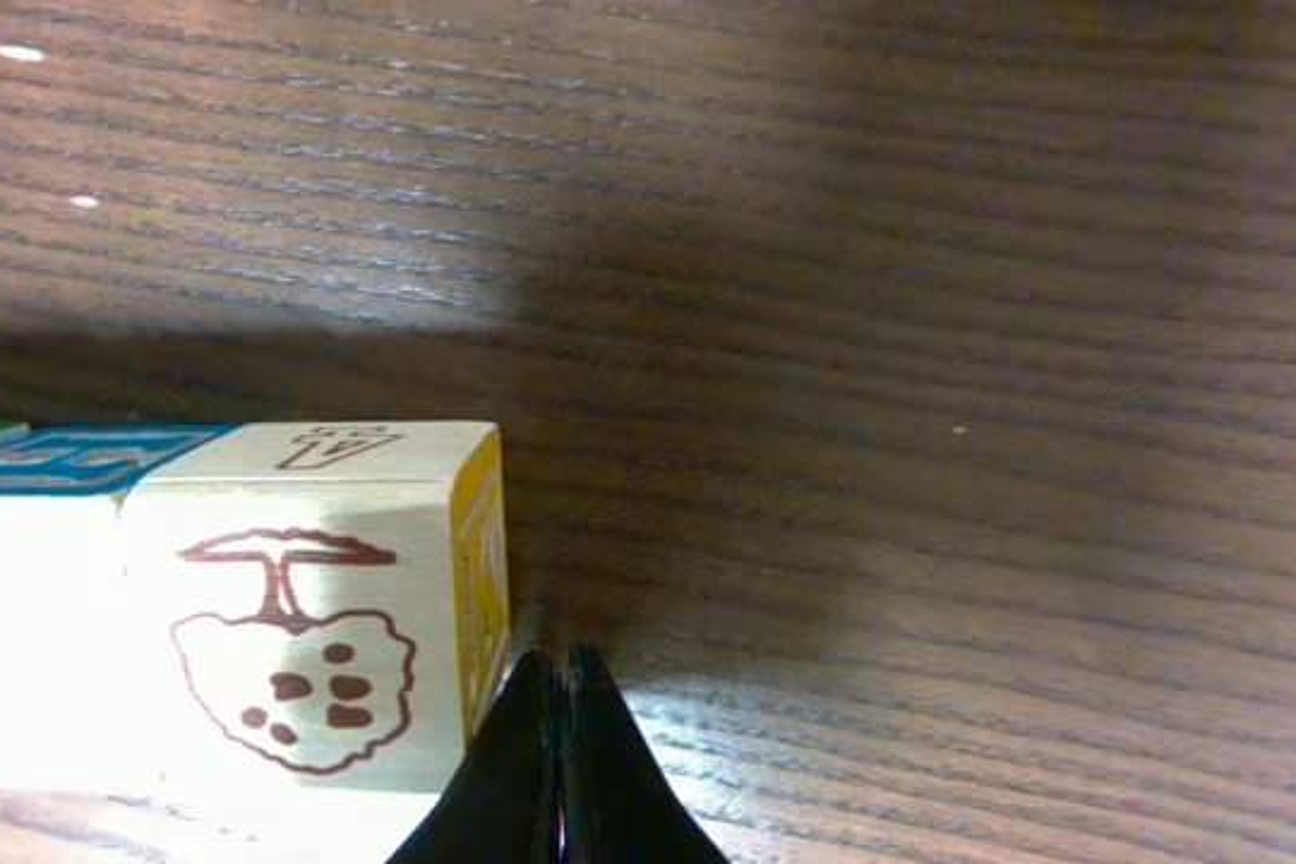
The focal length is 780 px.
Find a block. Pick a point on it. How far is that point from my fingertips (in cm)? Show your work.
Where the fingertips would meet: pixel (540, 715), depth ≈ 9.5 cm
Block: pixel (318, 553), depth ≈ 7.0 cm
Ahead = object depth − fingertip depth = 7.0 − 9.5 = -2.5 cm
Right of the fingertips ≈ -2.0 cm
Down from the fingertips ≈ -2.4 cm
Distance = √(ahead² + right² + down²) = √((-2.5)² + (-2.0)² + (-2.4)²) = 4.0 cm
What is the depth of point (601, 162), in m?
0.09
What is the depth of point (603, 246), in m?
0.09
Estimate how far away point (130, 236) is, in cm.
9.3
